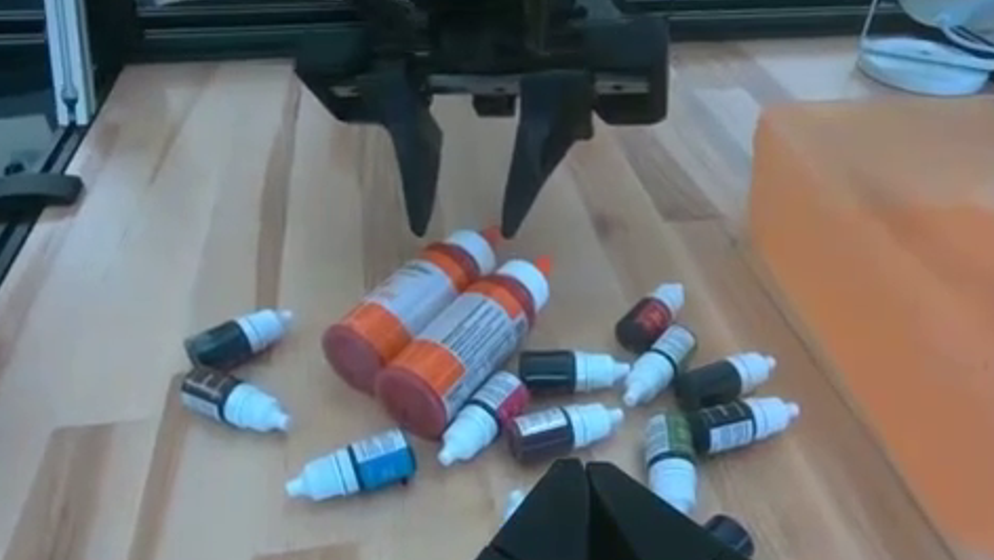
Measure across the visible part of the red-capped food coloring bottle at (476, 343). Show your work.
Physical size ≈ 3.2 cm
Endpoints: (444, 312), (498, 365)
Size in the image = √((498 - 444)² + (365 - 312)²) = 76 px
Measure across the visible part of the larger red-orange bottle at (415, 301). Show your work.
Physical size ≈ 2.9 cm
Endpoints: (389, 276), (433, 319)
Size in the image = √((433 - 389)² + (319 - 276)²) = 62 px
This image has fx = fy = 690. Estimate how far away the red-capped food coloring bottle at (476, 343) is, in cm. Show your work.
Depth = focal length × physical size / size in the image = 690 × 3.2 / 76 = 29.1 cm
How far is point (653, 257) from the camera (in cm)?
38.5
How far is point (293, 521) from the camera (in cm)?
25.7
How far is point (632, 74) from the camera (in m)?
0.325
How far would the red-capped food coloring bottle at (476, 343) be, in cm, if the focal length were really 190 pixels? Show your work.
Depth = focal length × physical size / size in the image = 190 × 3.2 / 76 = 8.0 cm
